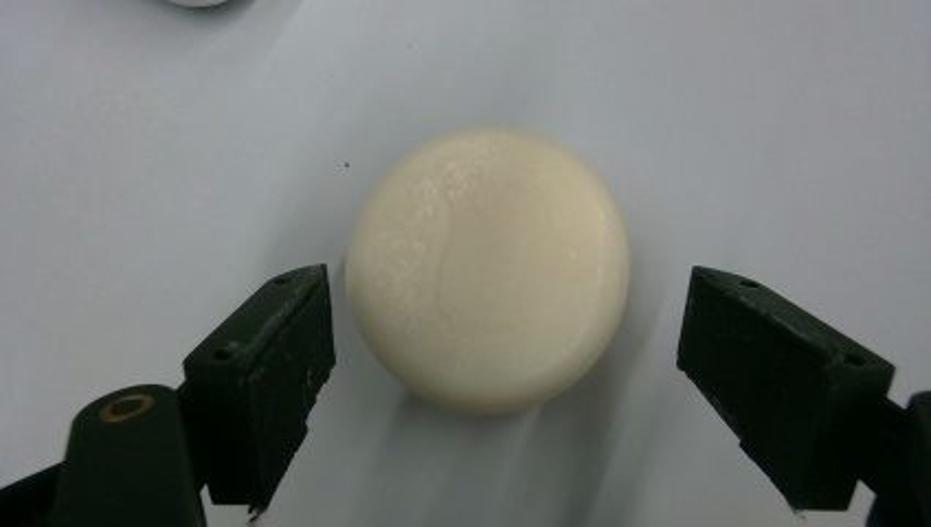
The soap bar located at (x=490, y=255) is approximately 6.3 centimetres in width.
